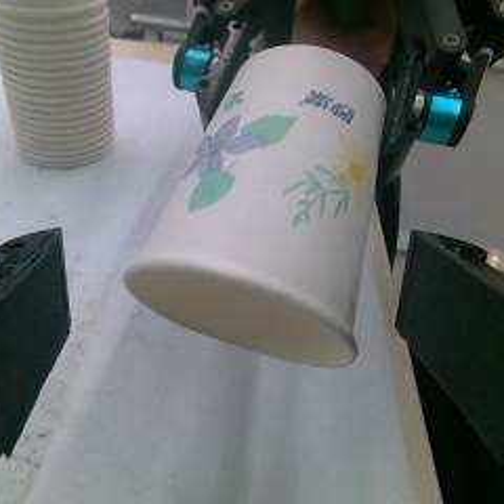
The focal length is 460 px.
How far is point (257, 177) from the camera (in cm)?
11.4
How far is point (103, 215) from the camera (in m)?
0.28
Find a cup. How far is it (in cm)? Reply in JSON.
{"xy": [246, 267], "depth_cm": 10.2}
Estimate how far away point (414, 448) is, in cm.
18.4
